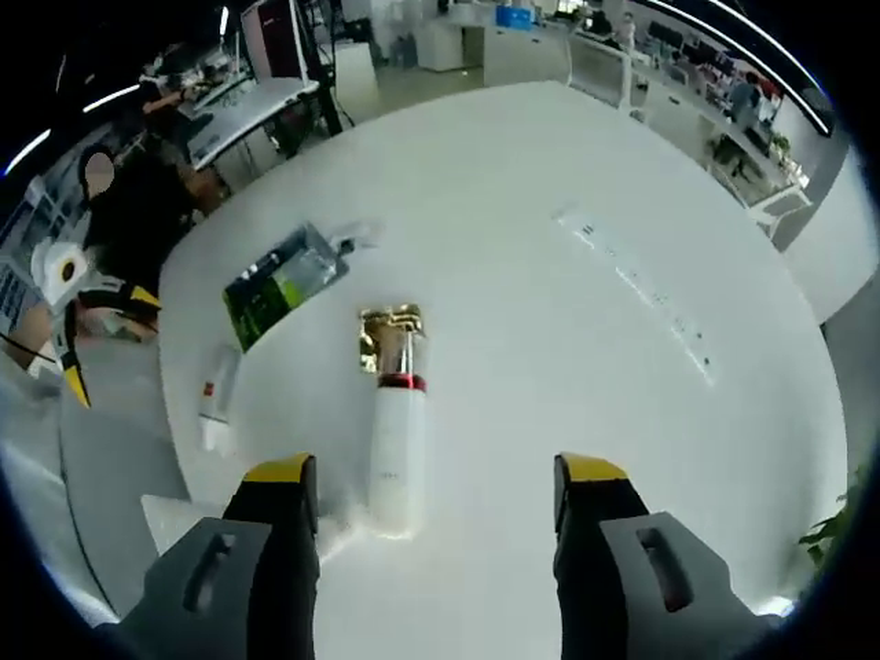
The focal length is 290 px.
The gold wrapper is approximately 2.5 inches in width.
Along the camera's viewing axis, the gold wrapper is 10.7 inches out.
